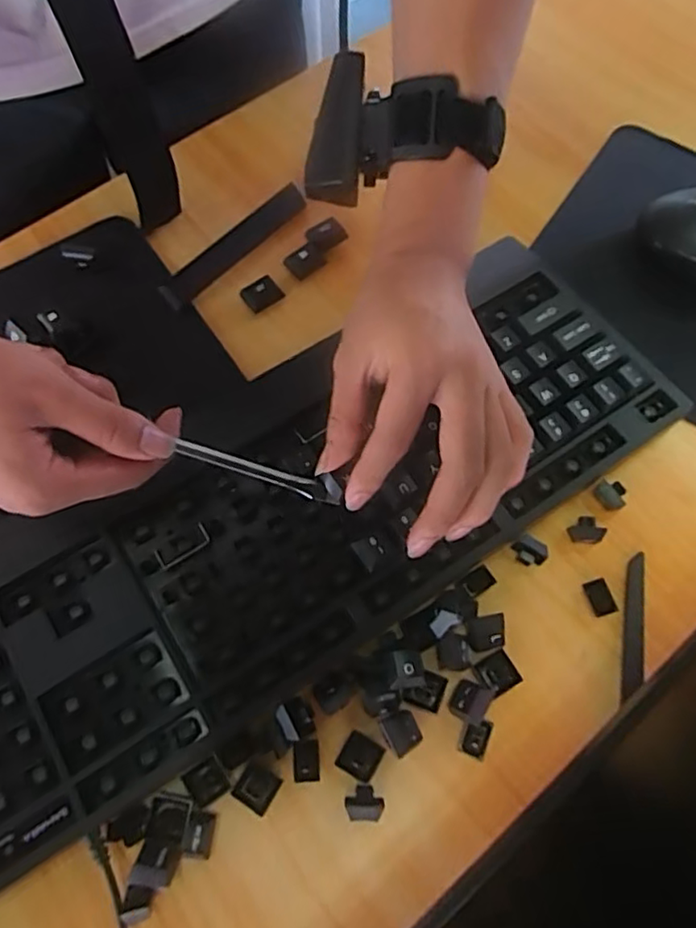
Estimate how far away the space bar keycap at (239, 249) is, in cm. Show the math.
Edge pixels: (167, 301), (300, 191)
True size: about 11.1 cm
Apparent size = sqrt((300 - 167)^2 + (301 - 191)^2) = 173 px
Focal length: about 620 px
Distance = focal length * true size / apparent size = 620 * 11.1 / 173 = 39.8 cm
